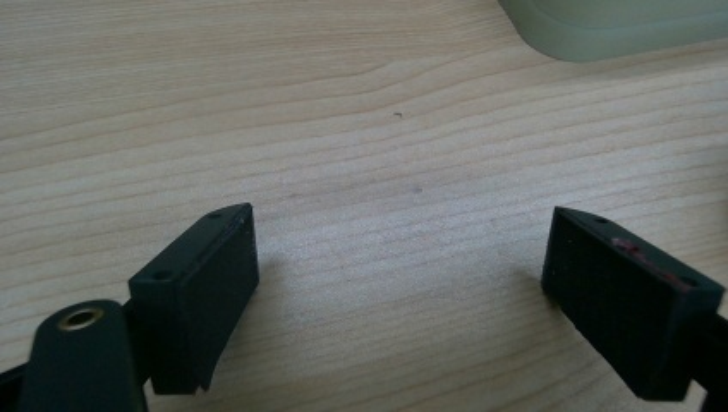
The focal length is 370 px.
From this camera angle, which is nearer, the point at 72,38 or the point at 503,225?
the point at 503,225

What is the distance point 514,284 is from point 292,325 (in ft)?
0.198

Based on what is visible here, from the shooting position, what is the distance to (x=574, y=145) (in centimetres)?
12.3

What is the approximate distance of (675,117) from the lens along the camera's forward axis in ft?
0.424

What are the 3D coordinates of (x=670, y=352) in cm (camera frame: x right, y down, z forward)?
(5.0, 2.4, 6.0)

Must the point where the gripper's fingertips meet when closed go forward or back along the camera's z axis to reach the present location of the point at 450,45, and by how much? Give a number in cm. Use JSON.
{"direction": "forward", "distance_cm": 3.4}

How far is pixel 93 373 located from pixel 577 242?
0.087 meters

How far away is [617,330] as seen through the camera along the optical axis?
6.9 centimetres

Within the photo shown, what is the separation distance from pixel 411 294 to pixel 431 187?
0.112 feet

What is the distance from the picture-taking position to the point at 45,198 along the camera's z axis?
113 mm

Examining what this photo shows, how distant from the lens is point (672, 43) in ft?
0.472

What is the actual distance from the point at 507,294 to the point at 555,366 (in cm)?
2.0

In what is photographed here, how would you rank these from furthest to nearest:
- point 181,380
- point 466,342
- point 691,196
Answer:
1. point 691,196
2. point 466,342
3. point 181,380

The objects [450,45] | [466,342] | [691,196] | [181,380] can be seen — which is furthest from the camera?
[450,45]

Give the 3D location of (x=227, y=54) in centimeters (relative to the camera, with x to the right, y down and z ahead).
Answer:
(-5.2, -5.9, 14.3)

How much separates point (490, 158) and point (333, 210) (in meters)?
0.053

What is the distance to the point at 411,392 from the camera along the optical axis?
0.088 meters

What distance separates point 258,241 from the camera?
0.350 ft

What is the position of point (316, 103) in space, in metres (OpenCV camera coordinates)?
(-0.016, -0.036, 0.131)

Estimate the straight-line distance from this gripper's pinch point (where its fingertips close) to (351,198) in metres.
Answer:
0.017

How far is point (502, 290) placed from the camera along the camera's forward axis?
0.328 ft

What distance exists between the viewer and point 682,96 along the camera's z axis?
0.439ft

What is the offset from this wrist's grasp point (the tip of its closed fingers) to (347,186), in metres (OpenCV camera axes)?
(-0.015, -0.013, 0.003)

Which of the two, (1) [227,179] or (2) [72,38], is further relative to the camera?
(2) [72,38]

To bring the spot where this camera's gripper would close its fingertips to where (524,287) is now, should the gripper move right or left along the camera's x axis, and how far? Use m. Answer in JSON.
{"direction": "right", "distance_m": 0.033}

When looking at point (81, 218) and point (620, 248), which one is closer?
point (620, 248)

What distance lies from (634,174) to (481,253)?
6.0cm
